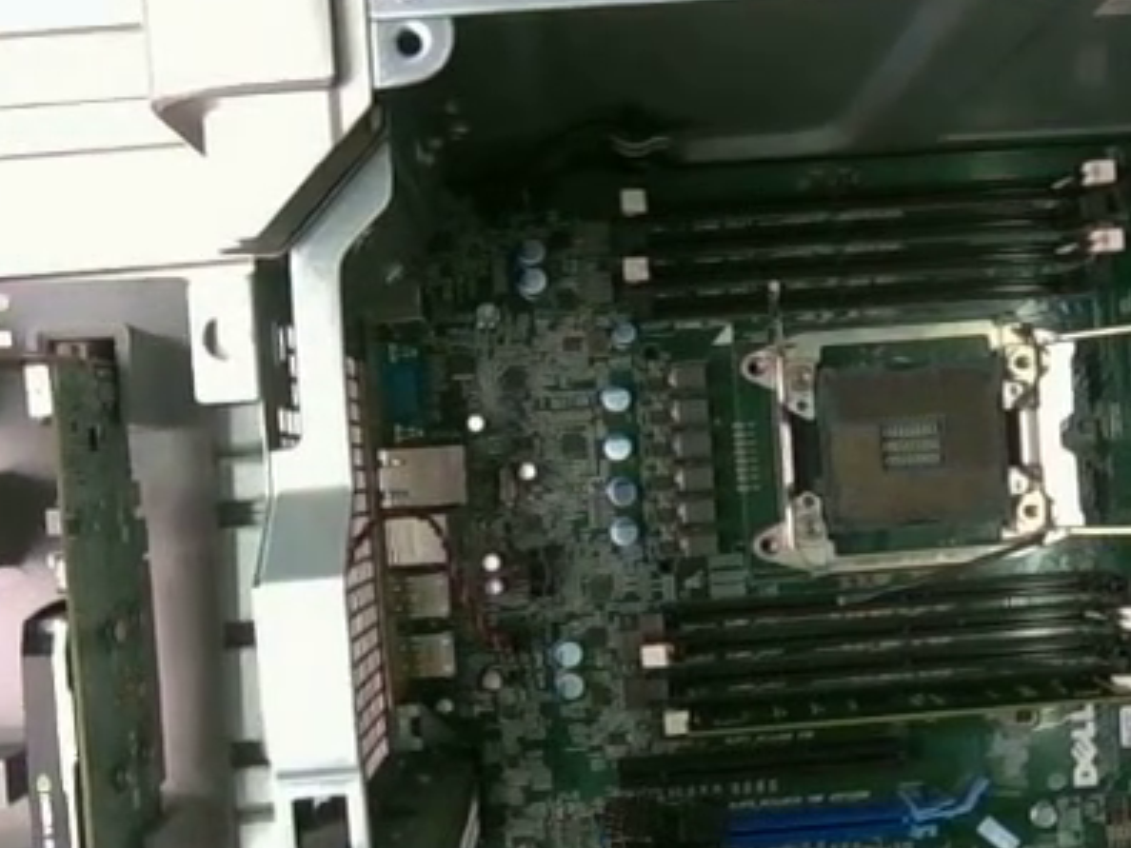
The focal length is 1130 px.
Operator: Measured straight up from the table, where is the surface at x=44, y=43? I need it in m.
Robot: ~0.000 m
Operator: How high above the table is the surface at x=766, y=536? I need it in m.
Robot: ~0.019 m
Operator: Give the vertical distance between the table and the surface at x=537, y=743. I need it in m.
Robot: ~0.017 m
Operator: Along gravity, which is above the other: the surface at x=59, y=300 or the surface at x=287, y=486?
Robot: The surface at x=287, y=486
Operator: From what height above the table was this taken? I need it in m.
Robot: ~0.369 m
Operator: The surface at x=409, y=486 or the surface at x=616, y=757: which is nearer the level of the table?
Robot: The surface at x=616, y=757
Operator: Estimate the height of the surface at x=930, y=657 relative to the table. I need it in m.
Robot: ~0.019 m
